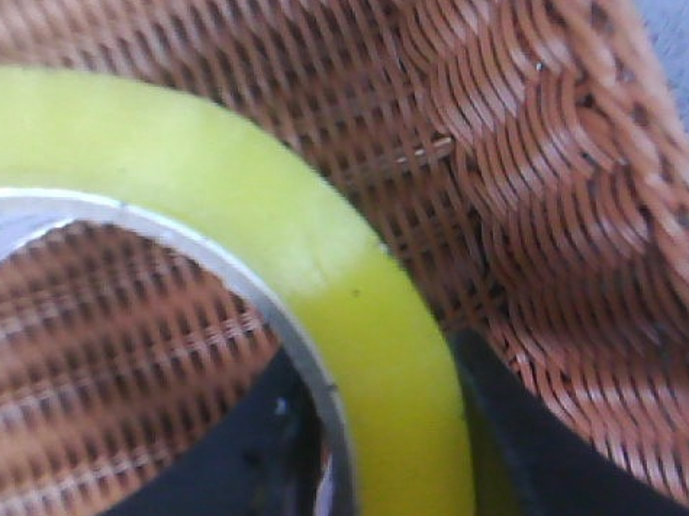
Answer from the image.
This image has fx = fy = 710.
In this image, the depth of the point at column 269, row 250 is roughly 89 millimeters.
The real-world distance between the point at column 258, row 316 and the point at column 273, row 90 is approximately 62 millimeters.
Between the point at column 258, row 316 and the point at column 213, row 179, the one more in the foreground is the point at column 213, row 179.
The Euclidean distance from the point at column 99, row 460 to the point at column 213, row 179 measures 138 millimeters.
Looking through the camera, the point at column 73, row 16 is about 197 millimeters away.
